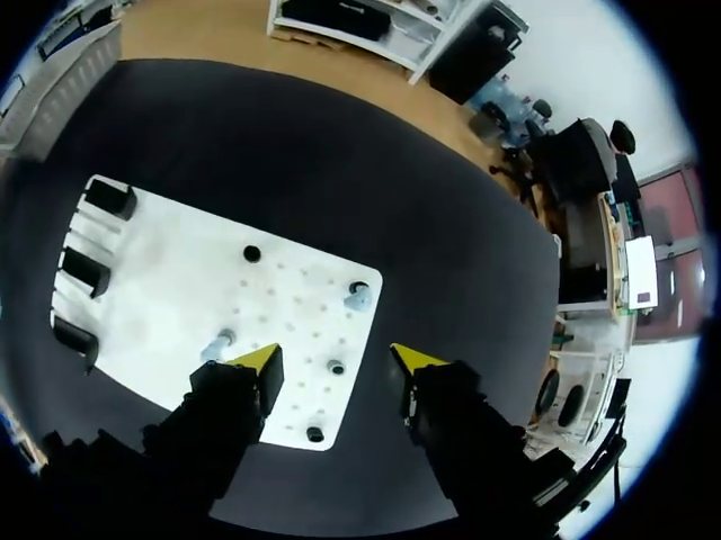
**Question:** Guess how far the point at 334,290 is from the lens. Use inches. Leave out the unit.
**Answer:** 6.9

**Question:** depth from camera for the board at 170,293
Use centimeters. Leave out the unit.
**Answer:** 13.8

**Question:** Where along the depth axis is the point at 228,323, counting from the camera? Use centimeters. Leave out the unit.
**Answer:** 14.9

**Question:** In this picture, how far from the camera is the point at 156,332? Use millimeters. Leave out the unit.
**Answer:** 129

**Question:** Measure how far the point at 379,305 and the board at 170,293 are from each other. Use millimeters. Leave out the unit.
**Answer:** 162

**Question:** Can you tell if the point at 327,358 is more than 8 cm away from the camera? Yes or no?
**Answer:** Yes.

